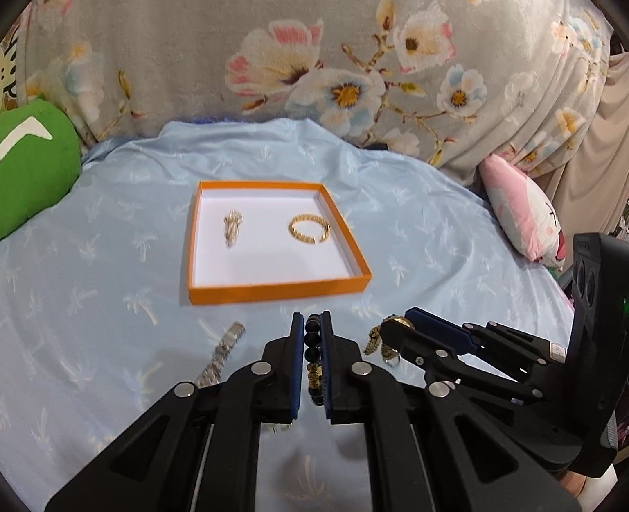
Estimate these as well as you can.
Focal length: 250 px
Looking at pixel <407, 87> and pixel <286, 280>, the camera sits closer to pixel <286, 280>.
The distance between the lens and pixel <280, 390> is 2.8 in.
Pixel <329, 237> is at a depth of 14.5 in.
When pixel <364, 328> and pixel <289, 129> are compared by distance to the camera, the closer is pixel <364, 328>.
Judging by eye, pixel <138, 267> is 9.9 in from the camera.
The distance separating pixel <329, 237> and pixel <138, 267> is roughly 10.5 in.
